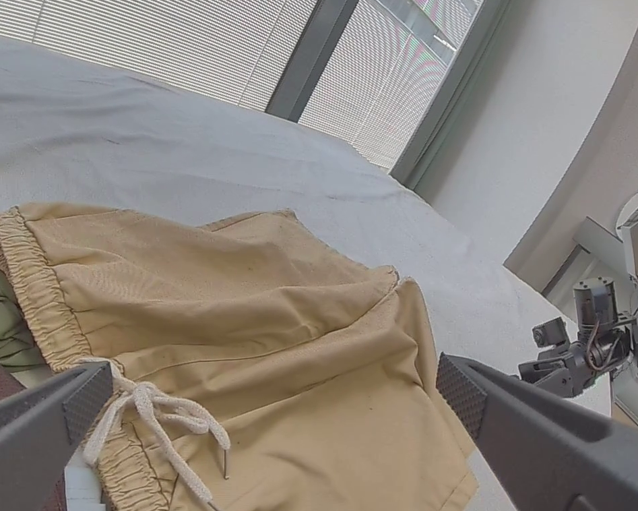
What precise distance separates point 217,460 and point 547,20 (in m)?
2.495

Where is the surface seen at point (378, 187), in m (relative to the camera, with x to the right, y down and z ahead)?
(0.205, -0.226, 1.175)

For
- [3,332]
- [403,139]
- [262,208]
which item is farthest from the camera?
[403,139]

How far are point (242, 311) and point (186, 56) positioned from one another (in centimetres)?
118.6

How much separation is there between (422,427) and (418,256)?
1.621 feet

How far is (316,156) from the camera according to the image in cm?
110.3

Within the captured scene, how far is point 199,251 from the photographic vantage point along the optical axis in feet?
1.108

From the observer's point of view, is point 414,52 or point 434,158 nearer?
point 414,52

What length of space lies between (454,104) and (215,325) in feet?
7.066

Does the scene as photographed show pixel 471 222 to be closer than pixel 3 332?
No

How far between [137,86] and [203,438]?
91.5 centimetres

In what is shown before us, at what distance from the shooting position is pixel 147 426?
181 millimetres

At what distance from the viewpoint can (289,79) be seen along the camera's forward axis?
1.420 metres

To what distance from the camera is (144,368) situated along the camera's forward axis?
0.212 m

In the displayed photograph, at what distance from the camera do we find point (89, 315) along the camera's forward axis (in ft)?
0.652

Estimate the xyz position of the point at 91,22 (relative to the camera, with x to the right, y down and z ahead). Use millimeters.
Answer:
(-704, -712, 785)

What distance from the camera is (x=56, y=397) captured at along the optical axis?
6.3cm

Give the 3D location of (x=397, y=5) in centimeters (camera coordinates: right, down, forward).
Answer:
(43.3, -121.2, 144.6)

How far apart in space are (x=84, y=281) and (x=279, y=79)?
4.865ft

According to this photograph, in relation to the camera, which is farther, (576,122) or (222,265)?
(576,122)

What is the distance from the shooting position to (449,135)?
2.094 meters

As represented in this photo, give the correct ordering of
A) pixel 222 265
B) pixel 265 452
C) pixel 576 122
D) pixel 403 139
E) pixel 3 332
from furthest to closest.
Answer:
pixel 403 139 → pixel 576 122 → pixel 222 265 → pixel 265 452 → pixel 3 332

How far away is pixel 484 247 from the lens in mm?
2061
